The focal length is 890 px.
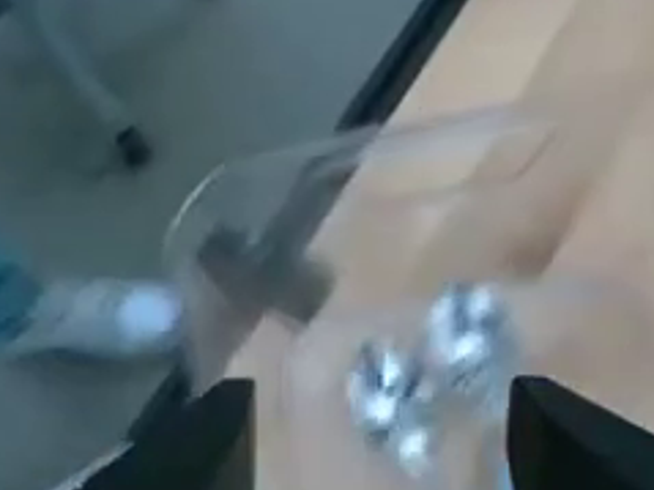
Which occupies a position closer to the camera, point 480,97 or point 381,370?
point 381,370

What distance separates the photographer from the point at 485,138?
0.39 metres

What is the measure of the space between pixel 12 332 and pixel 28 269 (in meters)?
0.10

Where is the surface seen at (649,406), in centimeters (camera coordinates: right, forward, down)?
(11.7, 32.5, 5.9)

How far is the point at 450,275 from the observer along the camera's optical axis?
0.36 m

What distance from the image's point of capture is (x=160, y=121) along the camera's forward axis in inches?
57.42

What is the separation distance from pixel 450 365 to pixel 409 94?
5.38 inches

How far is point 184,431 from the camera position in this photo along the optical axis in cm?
8.7

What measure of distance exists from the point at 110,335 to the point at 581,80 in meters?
0.96

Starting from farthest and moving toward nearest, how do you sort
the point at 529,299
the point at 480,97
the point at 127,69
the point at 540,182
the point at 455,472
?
the point at 127,69 → the point at 480,97 → the point at 540,182 → the point at 529,299 → the point at 455,472

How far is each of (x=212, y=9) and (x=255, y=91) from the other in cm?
21.1

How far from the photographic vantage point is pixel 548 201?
370 mm

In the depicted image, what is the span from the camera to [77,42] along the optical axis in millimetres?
1572

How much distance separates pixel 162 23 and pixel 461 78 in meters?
1.25

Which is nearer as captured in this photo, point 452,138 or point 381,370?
point 381,370

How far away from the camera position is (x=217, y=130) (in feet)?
4.70

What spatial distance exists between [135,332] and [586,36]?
93.2cm

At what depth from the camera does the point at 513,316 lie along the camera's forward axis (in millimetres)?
350

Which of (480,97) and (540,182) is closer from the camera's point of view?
(540,182)

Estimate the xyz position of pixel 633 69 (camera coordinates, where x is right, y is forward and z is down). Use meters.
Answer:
(0.133, 0.392, -0.077)

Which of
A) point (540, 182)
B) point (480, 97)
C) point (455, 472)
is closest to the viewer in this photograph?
point (455, 472)

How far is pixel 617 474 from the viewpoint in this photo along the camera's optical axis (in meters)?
0.08

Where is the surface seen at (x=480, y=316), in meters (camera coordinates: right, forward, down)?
(0.056, 0.330, 0.026)
